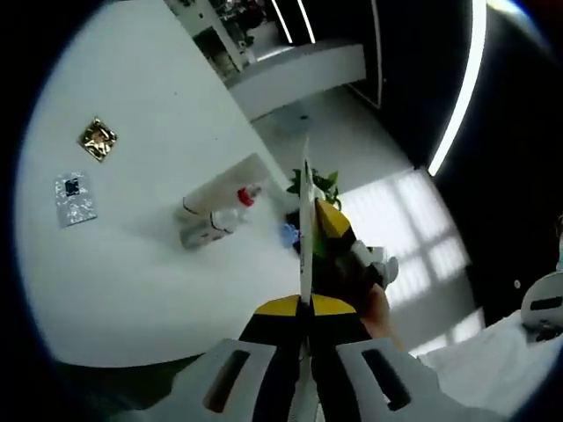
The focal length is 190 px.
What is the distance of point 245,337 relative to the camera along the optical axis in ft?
0.221

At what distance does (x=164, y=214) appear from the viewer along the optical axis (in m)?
0.249

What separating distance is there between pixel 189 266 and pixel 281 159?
2.816 metres

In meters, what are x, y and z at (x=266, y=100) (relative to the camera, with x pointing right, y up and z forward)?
(-0.519, 1.829, 2.507)

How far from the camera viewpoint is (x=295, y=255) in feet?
3.242

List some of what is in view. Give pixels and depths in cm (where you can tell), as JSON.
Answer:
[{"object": "cream tube", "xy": [220, 186], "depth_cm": 26.2}, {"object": "white table", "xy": [132, 263]}, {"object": "plant", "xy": [318, 182]}, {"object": "clear bottle", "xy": [210, 228]}]

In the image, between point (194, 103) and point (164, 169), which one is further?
point (194, 103)

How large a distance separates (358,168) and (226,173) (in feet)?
8.426

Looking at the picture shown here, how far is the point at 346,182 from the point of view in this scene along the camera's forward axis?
253.2 centimetres

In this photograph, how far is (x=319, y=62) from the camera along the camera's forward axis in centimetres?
201.5

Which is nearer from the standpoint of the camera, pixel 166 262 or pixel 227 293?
pixel 166 262

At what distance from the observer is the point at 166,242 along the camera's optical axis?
0.779 ft

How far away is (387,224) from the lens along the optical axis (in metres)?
2.225

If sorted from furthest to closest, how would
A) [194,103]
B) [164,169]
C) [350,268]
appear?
[194,103]
[164,169]
[350,268]

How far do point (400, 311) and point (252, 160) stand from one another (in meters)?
2.407

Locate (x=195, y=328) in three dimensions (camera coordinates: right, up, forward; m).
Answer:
(-0.161, -0.173, 0.216)

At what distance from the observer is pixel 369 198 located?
2.383 meters

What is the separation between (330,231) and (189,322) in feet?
0.807
